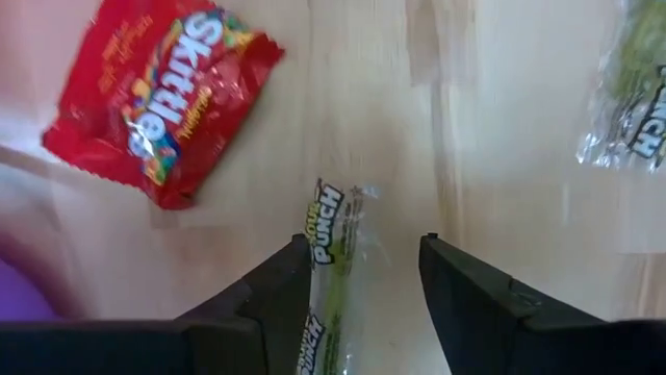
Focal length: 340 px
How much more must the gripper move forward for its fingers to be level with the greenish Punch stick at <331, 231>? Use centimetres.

1.2

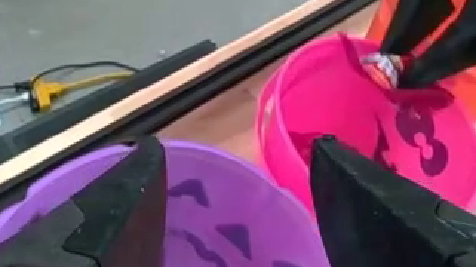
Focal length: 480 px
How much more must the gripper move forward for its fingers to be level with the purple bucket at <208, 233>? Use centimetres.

15.4

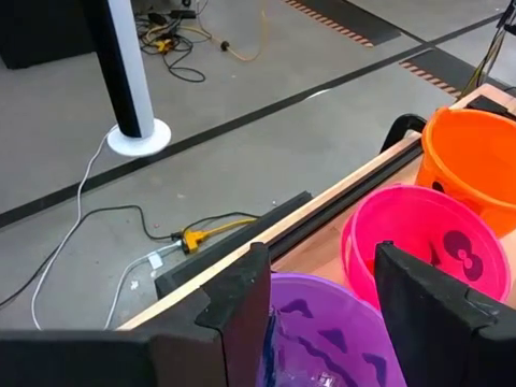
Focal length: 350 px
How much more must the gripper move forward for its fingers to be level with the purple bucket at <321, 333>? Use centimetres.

14.2

